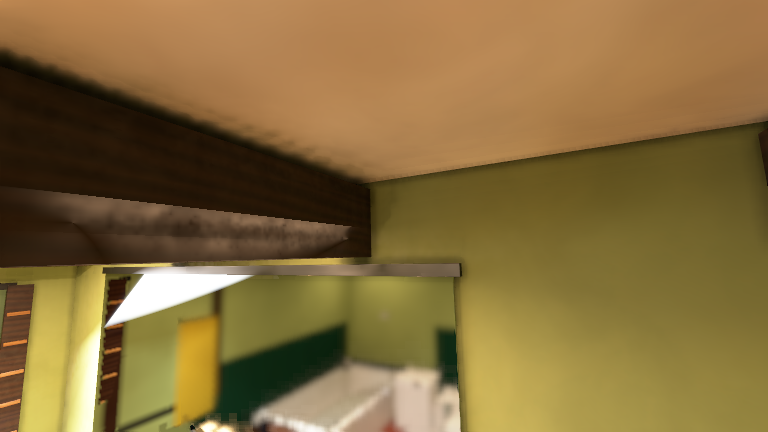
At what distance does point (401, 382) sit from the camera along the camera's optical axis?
1.226 meters

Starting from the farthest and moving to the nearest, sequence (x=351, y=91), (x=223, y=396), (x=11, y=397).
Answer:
(x=11, y=397), (x=223, y=396), (x=351, y=91)

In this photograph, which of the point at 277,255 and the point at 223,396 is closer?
the point at 277,255

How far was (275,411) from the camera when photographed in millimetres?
1517

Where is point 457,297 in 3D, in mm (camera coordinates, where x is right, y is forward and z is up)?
(273, 1172, -303)

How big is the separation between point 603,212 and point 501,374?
627mm

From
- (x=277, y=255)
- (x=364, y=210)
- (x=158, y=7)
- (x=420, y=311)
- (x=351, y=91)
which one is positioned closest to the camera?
(x=158, y=7)

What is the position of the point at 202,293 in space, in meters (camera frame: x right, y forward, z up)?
(-1.080, 1.877, -0.461)

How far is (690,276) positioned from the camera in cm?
87.2

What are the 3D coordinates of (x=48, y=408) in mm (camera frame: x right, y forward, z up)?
(-2737, 2573, -1571)

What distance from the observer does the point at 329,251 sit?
3.661ft

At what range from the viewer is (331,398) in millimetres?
1372

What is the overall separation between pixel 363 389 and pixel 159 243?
3.301 ft

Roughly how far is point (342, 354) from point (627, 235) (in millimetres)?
1141

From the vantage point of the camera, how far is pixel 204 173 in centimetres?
73.6

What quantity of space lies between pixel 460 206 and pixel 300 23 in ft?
2.925

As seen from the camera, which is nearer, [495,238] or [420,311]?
[495,238]

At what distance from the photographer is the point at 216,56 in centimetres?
51.0

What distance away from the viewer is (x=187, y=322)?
1.919 meters

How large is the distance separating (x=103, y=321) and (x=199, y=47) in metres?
2.908

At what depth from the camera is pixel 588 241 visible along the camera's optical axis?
39.10 inches

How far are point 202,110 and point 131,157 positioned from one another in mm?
170
